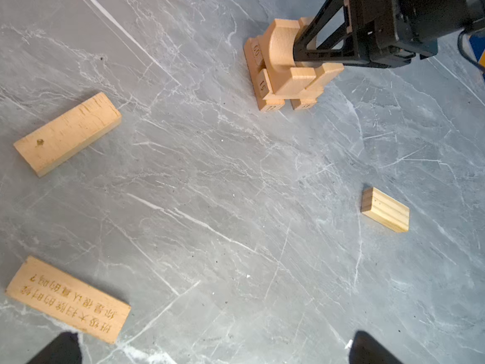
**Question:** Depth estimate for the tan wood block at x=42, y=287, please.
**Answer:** 182 mm

